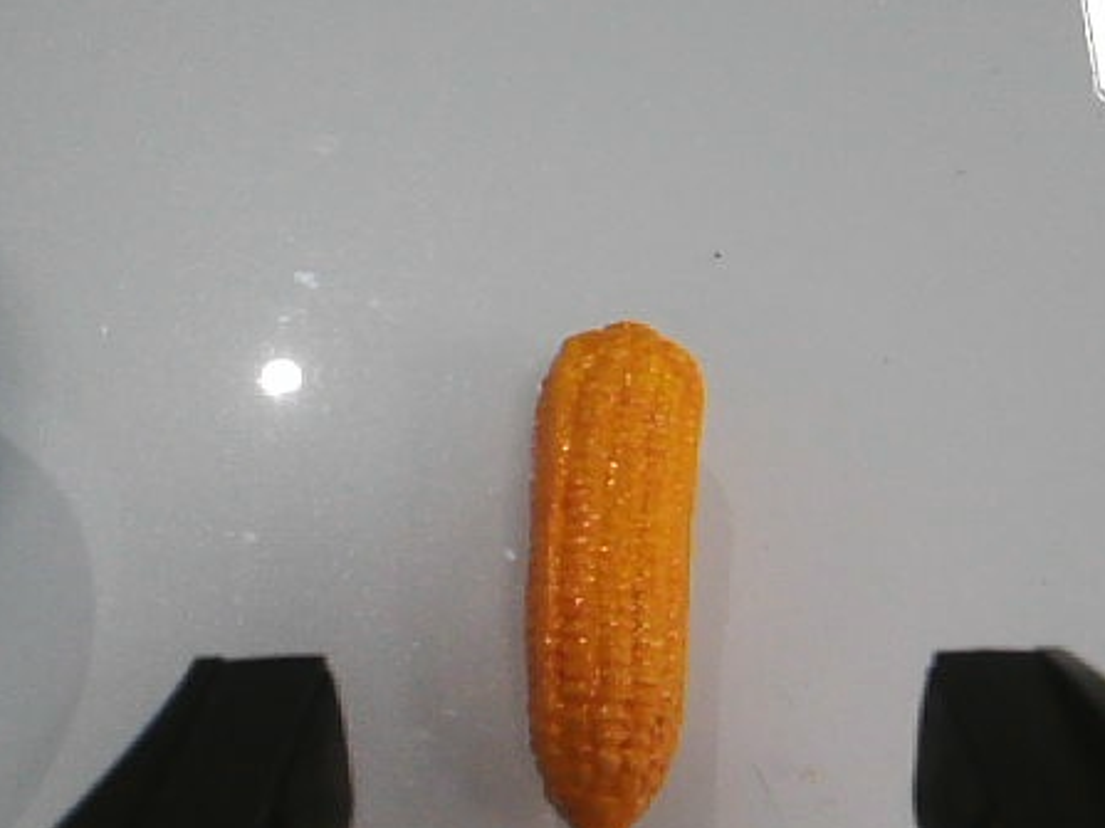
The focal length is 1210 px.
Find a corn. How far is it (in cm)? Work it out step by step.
Position in the image: (619, 421)
Edge pixels: (531, 580), (689, 590)
Apparent size = √((689 - 531)² + (590 - 580)²) = 158 px
Actual size ≈ 4.0 cm
Distance = focal length · actual size / apparent size = 1210 · 4.0 / 158 = 30.6 cm
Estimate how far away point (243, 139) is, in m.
0.409
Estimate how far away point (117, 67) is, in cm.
42.1
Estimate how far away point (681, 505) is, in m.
0.312
